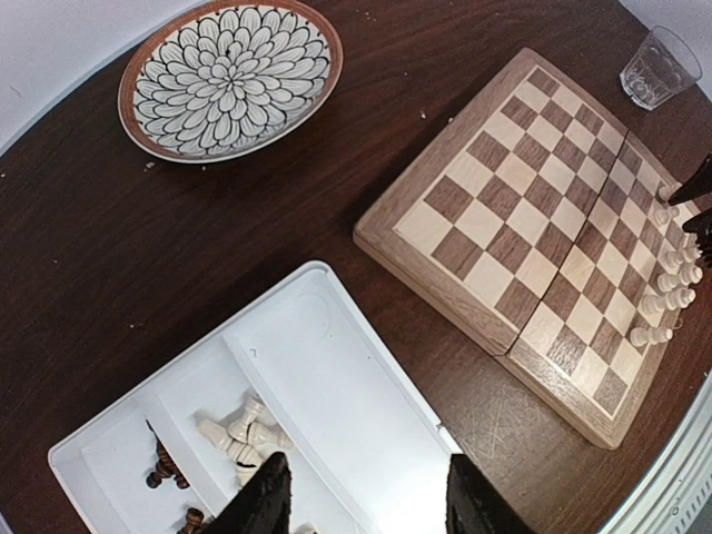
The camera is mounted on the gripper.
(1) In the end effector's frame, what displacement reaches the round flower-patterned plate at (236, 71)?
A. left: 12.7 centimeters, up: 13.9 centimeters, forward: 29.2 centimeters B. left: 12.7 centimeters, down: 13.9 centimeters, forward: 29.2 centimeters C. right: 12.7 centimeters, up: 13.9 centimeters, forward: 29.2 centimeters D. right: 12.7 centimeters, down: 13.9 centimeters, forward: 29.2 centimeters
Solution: A
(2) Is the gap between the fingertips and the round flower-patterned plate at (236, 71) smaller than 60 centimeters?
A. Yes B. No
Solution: A
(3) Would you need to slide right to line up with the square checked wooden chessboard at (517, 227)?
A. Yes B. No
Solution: A
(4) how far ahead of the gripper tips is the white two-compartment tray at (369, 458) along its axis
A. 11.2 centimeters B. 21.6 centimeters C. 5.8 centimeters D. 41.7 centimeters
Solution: A
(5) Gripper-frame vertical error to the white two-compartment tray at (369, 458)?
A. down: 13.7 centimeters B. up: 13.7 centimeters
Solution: A
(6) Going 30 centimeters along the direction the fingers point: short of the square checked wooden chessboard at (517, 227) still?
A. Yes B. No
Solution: B
